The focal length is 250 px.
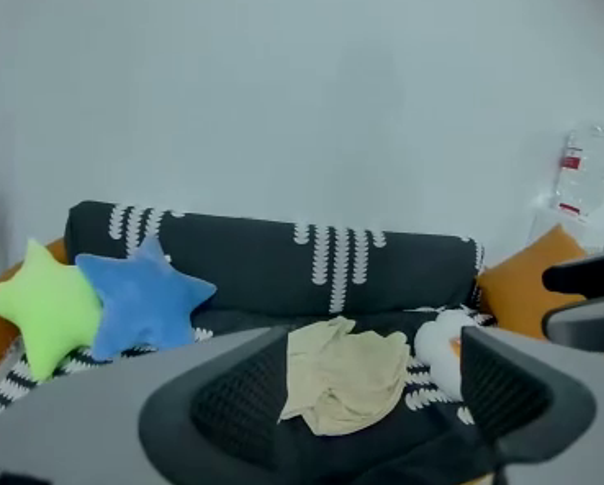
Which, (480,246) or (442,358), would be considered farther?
(480,246)

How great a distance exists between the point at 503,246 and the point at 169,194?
1.361 meters

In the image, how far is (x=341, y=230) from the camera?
809mm

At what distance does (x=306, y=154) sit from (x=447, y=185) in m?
0.530

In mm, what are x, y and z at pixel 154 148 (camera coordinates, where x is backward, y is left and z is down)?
(-727, 473, -276)

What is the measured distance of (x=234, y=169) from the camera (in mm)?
759

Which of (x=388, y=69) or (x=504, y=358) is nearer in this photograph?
(x=504, y=358)

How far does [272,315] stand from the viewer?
801mm

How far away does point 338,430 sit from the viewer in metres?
0.446

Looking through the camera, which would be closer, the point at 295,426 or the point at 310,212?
the point at 295,426

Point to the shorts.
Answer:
(346, 376)

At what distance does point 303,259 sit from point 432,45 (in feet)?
2.792

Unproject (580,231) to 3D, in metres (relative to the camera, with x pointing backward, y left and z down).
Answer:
(-0.611, -1.127, -0.006)

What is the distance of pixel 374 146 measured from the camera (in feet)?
2.415

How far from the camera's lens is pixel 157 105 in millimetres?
679

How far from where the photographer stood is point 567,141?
2.207 ft

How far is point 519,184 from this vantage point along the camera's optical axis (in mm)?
779

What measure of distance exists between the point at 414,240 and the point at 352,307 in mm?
326
